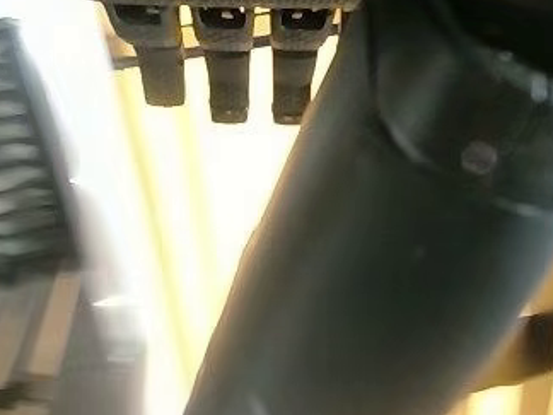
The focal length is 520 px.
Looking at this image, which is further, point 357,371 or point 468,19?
point 357,371

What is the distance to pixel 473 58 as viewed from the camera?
0.171 ft

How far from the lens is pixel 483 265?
0.212 feet

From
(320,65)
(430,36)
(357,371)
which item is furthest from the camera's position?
(320,65)

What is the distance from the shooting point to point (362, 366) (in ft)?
0.252

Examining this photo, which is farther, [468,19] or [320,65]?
[320,65]

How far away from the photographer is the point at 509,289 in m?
0.068

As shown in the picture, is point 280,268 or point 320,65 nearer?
point 280,268

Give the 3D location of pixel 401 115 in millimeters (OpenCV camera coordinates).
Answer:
(14, -10, 57)

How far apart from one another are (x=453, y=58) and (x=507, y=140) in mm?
11

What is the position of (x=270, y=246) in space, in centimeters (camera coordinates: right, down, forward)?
(-0.1, 0.5, 7.4)

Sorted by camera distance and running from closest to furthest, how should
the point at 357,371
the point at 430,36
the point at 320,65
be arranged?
the point at 430,36, the point at 357,371, the point at 320,65

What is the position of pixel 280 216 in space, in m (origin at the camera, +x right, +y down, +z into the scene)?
(0.001, 0.001, 0.072)

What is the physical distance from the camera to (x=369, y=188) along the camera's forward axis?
0.062 metres

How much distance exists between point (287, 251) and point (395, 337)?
0.019 m

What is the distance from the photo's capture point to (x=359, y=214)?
6.4 cm

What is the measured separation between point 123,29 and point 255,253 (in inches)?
2.49

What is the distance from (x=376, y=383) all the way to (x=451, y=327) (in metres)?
0.015

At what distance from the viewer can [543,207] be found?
0.198 ft

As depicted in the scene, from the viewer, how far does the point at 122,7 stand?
10.1 cm

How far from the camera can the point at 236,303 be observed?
0.083 meters

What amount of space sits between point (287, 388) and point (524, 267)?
0.131 ft
